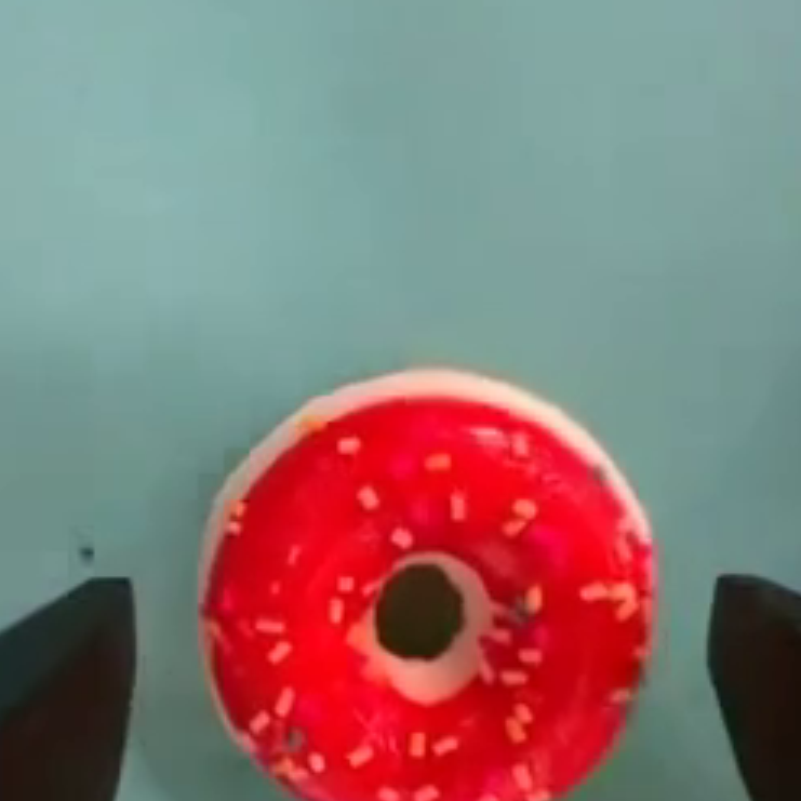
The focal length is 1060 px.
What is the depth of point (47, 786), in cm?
8.1
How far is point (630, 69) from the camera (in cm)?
11.2
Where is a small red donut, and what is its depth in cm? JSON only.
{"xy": [426, 650], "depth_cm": 11.1}
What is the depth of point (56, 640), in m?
0.088
